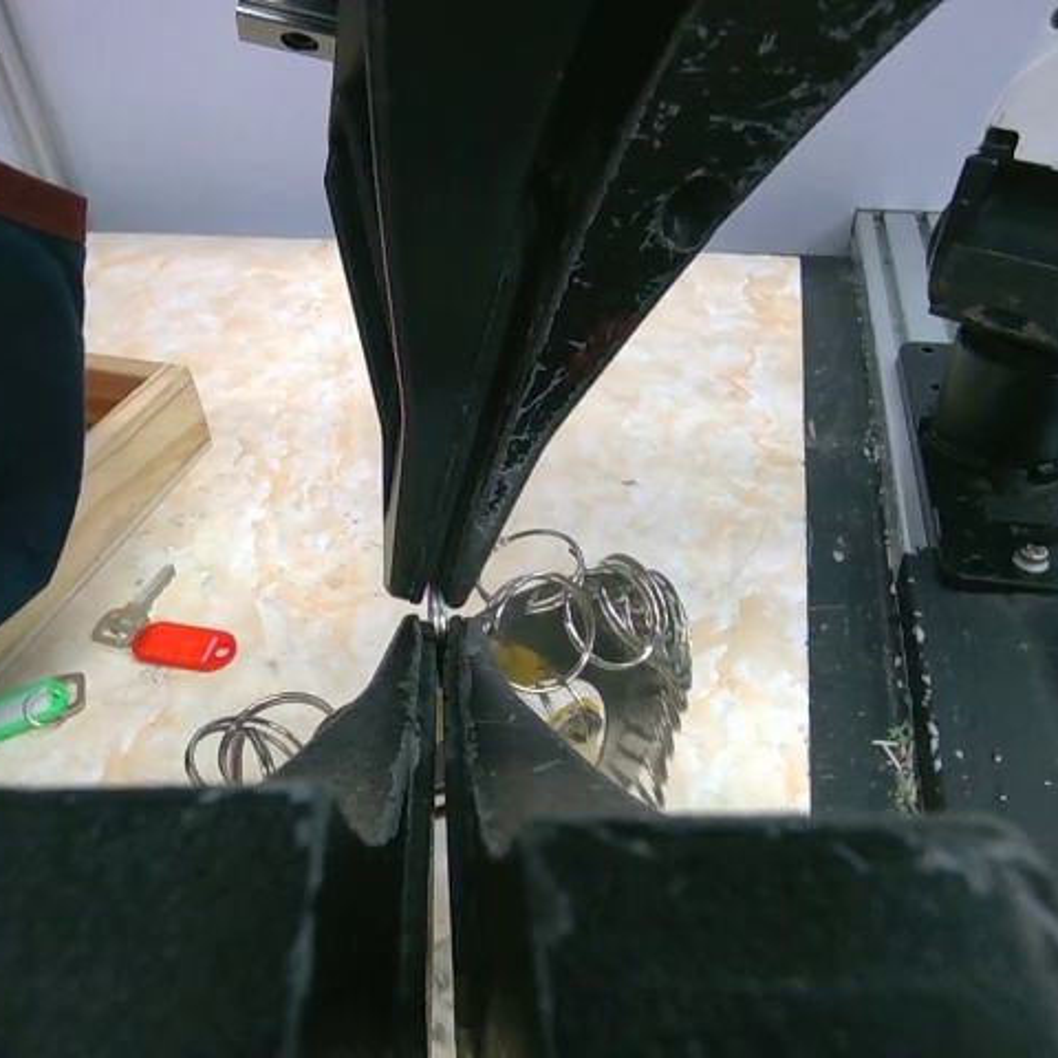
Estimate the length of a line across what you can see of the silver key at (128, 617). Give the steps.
Actual size ≈ 4.9 cm
Endpoints: (101, 645), (175, 572)
Size in the image = √((175 - 101)² + (645 - 572)²) = 104 px
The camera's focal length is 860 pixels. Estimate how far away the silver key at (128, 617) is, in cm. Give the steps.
Depth = focal length · actual size / size in the image = 860 · 4.9 / 104 = 40.5 cm
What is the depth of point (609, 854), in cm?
3.2
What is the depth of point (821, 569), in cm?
40.4
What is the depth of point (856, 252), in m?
0.640
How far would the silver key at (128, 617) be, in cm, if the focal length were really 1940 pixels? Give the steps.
Depth = focal length · actual size / size in the image = 1940 · 4.9 / 104 = 91.4 cm
